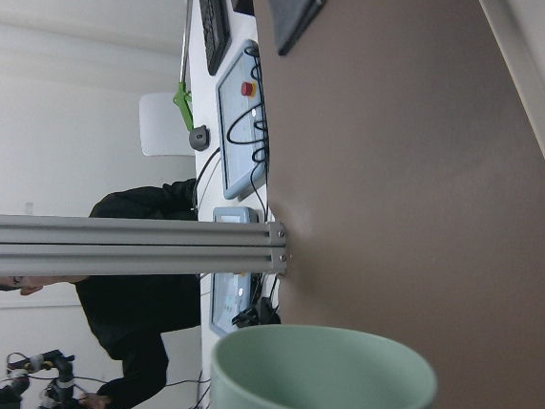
Looking through the camera, the surface at (241, 16) is about 41.9 inches away.
The camera is separated from the surface at (21, 333) by 84.1 inches.
The surface at (448, 319) has a depth from the camera of 14.2 inches.
The surface at (181, 290) lies at roughly 60.6 inches from the camera.
From the surface at (371, 351) to the surface at (241, 16) it is 40.4 inches.
The surface at (528, 352) has a depth from the camera of 11.7 inches.
Along the camera's viewing axis, the surface at (123, 267) is 20.0 inches out.
From the viewpoint of this photo, the surface at (371, 351) is 7.0 inches away.
